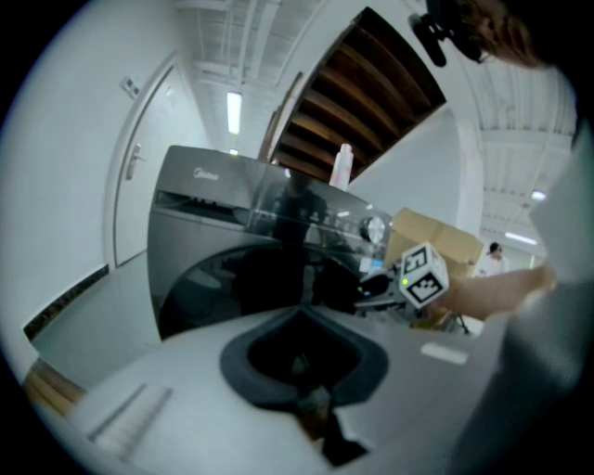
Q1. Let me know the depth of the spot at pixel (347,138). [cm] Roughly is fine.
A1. 144

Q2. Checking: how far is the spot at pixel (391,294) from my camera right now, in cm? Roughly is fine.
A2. 23

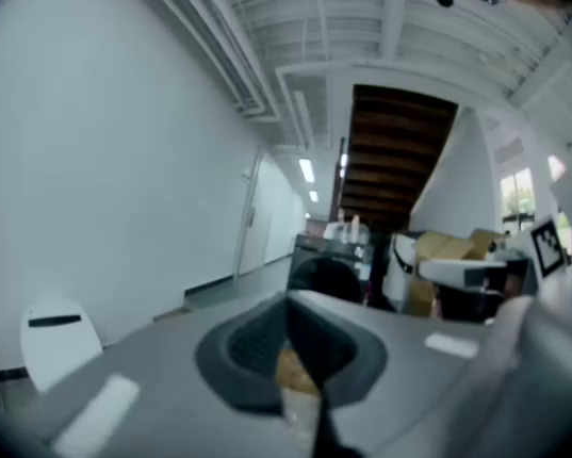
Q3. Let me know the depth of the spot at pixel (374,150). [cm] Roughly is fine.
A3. 181

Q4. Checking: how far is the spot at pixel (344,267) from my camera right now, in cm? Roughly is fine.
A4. 113

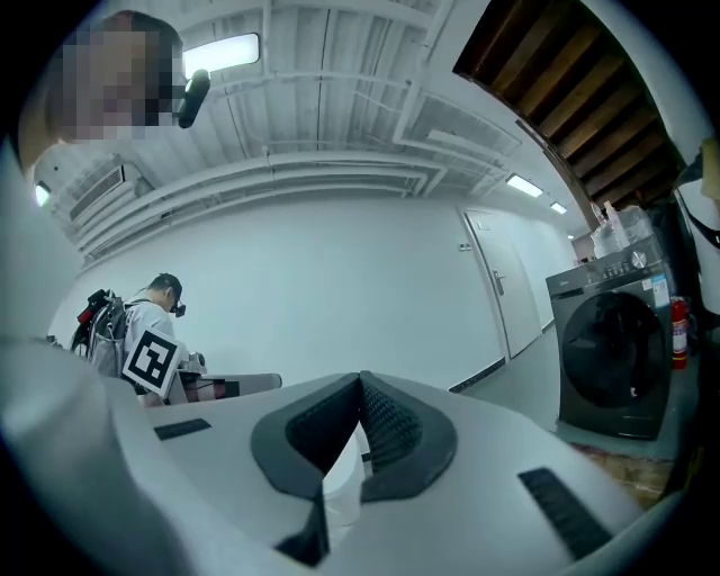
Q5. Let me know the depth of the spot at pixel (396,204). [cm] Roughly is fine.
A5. 177

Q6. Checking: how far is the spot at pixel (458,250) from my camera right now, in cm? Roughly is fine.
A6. 177

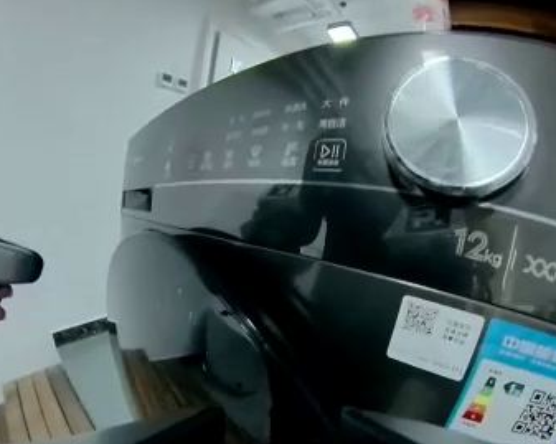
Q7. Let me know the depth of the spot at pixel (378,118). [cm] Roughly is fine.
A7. 12

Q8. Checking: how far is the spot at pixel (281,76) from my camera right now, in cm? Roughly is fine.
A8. 16

